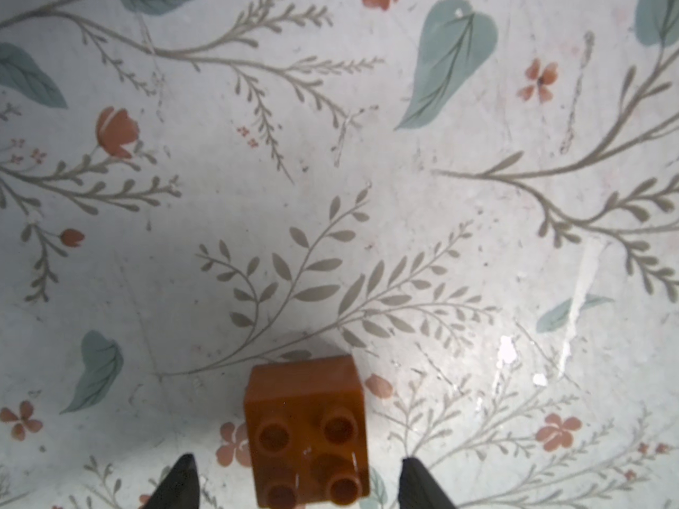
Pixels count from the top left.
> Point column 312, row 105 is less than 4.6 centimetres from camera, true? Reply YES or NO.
NO.
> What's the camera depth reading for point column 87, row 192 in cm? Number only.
9.3
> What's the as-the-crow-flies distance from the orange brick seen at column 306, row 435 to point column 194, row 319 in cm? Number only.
4.5
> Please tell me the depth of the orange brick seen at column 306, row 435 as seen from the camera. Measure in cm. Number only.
9.0
